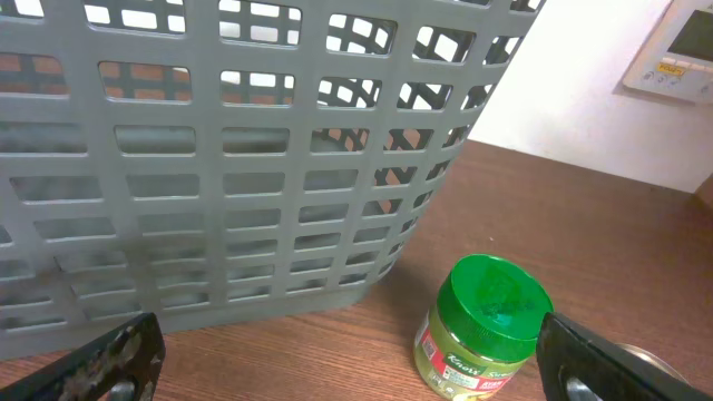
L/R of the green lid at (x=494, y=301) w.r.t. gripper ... right
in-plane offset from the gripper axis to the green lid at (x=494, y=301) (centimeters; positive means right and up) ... [8.4, -7.4]
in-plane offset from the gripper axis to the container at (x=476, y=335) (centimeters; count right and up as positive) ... [7.0, -8.5]
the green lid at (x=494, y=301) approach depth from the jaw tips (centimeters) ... 10.0
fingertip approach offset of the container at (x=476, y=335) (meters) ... 0.083
